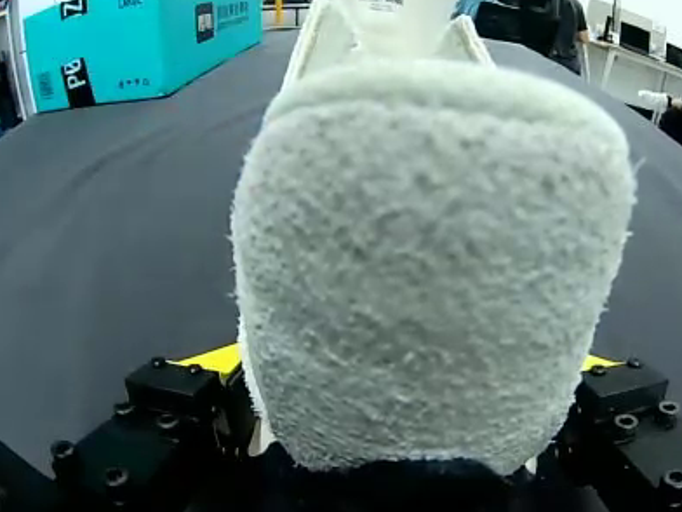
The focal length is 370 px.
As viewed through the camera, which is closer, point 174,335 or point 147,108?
point 174,335

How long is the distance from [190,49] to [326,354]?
508 millimetres

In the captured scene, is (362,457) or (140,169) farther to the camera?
(140,169)

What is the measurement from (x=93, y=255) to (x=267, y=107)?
0.775ft

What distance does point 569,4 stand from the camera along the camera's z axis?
1497 mm

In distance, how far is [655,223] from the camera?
19.5 cm

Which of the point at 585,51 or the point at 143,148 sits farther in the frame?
the point at 585,51

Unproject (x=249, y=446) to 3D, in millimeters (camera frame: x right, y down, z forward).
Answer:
(-27, 53, 91)

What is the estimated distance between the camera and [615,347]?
12.8 centimetres

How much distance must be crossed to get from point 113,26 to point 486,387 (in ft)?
1.651

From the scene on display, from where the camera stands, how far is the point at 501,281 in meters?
0.044

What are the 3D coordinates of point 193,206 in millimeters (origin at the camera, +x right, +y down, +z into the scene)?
(-92, -28, 215)

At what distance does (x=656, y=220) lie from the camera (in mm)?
197

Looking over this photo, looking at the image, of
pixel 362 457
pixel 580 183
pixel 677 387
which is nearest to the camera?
pixel 580 183

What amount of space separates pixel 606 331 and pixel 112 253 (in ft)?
0.845

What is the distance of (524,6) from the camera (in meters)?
1.224

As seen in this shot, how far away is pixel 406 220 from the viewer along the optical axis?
0.043m

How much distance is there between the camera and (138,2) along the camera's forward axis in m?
0.304

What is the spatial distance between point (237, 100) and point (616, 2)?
3509 mm

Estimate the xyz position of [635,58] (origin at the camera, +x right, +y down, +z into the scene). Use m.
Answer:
(2.468, -1.623, 2.021)

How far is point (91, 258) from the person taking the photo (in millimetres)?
178

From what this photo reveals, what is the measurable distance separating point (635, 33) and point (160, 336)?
3.743m

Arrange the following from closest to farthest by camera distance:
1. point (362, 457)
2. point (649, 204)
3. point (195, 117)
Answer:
point (362, 457) → point (649, 204) → point (195, 117)
